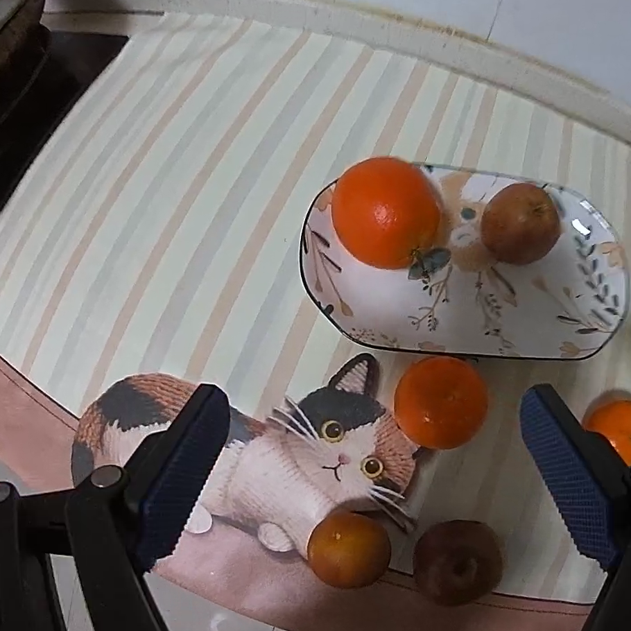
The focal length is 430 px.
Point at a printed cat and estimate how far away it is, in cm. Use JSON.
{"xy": [333, 449], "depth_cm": 28.6}
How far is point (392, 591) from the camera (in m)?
0.25
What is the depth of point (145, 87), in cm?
39.7
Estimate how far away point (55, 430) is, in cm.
26.5
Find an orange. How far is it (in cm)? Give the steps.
Location: (387, 215)
Edge pixels: (332, 200), (438, 225)
Span in the image = √((438 - 332)² + (225 - 200)²) = 109 px
Actual span ≈ 7.5 cm
Distance = focal length · actual span / span in the image = 430 · 7.5 / 109 = 29.6 cm
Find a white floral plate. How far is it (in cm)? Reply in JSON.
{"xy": [460, 302], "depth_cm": 32.6}
